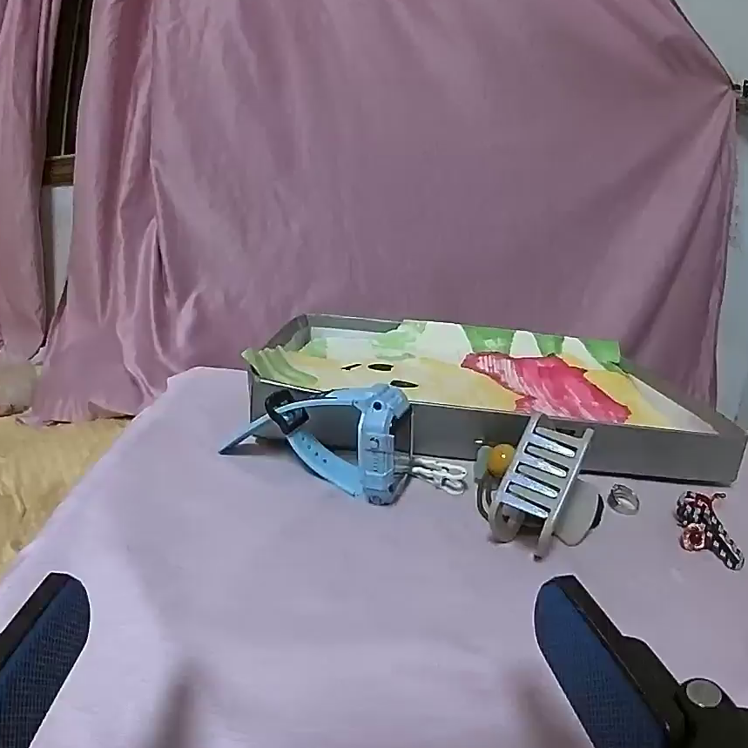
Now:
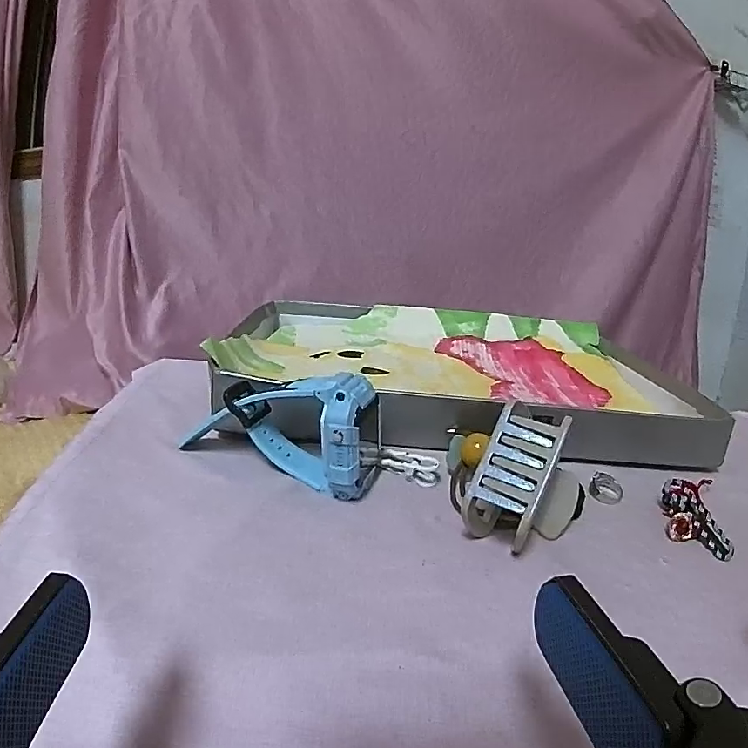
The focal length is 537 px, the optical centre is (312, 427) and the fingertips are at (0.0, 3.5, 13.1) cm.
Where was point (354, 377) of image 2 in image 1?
[390, 388]
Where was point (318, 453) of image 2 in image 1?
[354, 459]
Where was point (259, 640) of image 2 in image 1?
[287, 637]
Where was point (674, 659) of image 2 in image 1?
[676, 662]
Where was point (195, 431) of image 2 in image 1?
[234, 436]
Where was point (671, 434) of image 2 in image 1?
[688, 450]
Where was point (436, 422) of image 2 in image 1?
[464, 434]
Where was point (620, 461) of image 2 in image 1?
[638, 475]
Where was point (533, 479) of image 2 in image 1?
[557, 487]
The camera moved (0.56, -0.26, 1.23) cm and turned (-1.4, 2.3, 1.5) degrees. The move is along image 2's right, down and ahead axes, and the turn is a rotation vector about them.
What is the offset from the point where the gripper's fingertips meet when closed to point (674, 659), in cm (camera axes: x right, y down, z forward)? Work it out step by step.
Match in image 1: (676, 662)
Lens distortion: too large to triangulate
Depth by eye ≈ 15.4 cm
Right of the camera ≈ 13.6 cm
Down from the camera ≈ 8.8 cm
From the fingertips = (right, down, depth) - fingertips = (13.6, 8.8, 15.4) - (0.0, 3.5, 13.1) = (13.6, 5.3, 2.3) cm
Between the fingers? no
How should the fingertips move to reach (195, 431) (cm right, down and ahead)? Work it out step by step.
Match in image 1: (234, 436)
Lens distortion: too large to triangulate
Depth by eye ≈ 28.5 cm
Right of the camera = (x - centre x) · depth / focal length = (195 - 312) · 28.5 / 537 = -6.2 cm
Down from the camera = (y - centre y) · depth / focal length = (431 - 427) · 28.5 / 537 = 0.2 cm
From the fingertips = (right, down, depth) - fingertips = (-6.2, 0.2, 28.5) - (0.0, 3.5, 13.1) = (-6.2, -3.3, 15.4) cm
Between the fingers? no
